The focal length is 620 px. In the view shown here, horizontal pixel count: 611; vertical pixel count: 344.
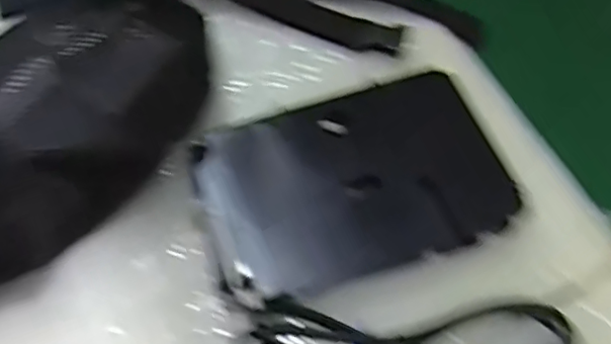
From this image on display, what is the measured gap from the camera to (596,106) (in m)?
0.818

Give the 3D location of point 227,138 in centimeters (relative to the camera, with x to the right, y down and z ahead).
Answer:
(-5.1, -2.2, 40.2)

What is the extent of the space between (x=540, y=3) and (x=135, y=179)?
591mm

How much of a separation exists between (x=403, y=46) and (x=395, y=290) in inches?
7.32

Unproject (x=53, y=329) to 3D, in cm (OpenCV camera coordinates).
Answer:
(-14.9, 9.3, 36.6)

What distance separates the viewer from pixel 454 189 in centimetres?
38.3

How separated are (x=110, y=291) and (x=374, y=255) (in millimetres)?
163

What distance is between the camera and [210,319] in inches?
14.28

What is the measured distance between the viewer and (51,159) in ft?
1.115

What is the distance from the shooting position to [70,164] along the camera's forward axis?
349 millimetres

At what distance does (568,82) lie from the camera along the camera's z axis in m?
0.816

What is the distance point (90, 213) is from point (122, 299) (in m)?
0.058

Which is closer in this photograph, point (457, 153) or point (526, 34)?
point (457, 153)

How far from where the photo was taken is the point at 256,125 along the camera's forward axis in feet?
1.313

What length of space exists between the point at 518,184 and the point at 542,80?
1.618 feet

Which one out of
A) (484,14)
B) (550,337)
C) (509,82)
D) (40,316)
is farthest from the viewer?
(509,82)

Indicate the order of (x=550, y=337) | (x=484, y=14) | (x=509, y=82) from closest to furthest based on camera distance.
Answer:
(x=550, y=337)
(x=484, y=14)
(x=509, y=82)

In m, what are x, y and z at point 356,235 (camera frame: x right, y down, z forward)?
(0.031, 0.038, 0.371)

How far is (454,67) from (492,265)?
15.7 cm

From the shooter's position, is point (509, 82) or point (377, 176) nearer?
point (377, 176)

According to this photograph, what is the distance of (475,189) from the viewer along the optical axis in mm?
383

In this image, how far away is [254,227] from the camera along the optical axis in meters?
0.380
